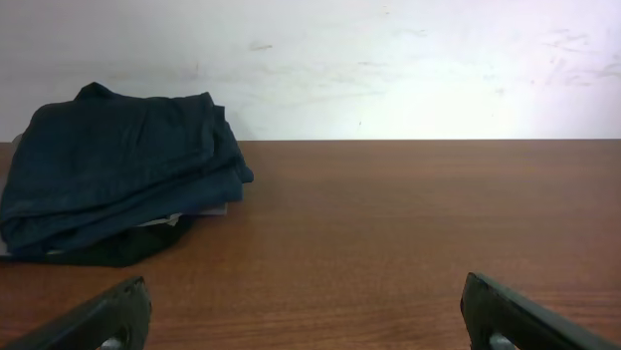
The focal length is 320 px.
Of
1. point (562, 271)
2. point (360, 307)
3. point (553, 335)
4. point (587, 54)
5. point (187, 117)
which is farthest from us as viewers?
point (587, 54)

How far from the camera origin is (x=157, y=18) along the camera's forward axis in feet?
1.68

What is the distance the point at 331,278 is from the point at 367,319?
0.06 m

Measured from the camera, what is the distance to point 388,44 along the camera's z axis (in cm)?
55.6

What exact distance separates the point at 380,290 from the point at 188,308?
0.593 feet

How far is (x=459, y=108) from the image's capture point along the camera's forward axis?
2.045 ft

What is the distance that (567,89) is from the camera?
2.036 feet

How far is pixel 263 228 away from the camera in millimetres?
392

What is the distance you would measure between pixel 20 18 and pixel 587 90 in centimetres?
100.0

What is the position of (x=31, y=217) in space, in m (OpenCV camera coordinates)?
(-0.264, 0.041, 0.301)

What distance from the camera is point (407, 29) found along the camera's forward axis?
21.54 inches

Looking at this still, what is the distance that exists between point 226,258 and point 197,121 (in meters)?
0.20

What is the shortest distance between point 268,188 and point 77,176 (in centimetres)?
22.9

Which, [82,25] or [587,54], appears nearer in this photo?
[82,25]

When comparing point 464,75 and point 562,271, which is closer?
point 562,271

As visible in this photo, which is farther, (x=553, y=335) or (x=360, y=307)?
(x=360, y=307)

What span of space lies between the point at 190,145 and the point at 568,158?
65.5 centimetres

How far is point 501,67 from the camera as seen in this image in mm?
591

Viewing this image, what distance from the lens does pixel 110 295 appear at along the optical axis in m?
0.08

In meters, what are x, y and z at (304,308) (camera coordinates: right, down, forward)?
(-0.006, 0.122, 0.293)

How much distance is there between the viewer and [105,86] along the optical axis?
1.822 feet

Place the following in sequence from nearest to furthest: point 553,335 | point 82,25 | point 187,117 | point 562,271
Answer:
point 553,335 < point 562,271 < point 187,117 < point 82,25

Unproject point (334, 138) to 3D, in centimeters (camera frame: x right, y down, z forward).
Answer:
(4.7, -7.2, 63.4)
